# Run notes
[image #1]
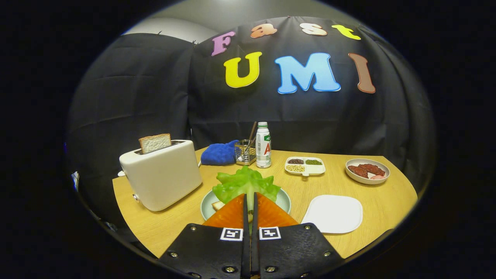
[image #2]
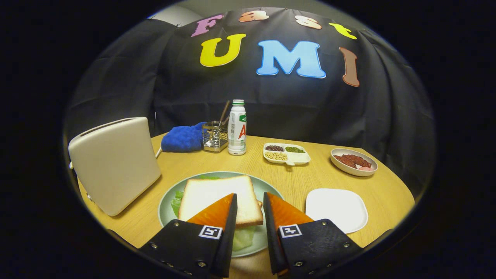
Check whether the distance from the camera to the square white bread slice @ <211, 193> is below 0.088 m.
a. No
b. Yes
a.

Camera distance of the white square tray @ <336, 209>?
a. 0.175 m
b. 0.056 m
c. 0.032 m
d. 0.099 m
a.

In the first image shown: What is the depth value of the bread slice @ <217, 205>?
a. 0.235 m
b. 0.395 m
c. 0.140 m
a.

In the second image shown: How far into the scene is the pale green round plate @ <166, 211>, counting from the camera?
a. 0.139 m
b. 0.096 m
a.

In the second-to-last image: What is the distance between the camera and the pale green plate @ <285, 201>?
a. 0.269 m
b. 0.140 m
a.

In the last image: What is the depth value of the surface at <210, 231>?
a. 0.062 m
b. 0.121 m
a.

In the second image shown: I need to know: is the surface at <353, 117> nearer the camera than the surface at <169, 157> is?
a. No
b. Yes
a.

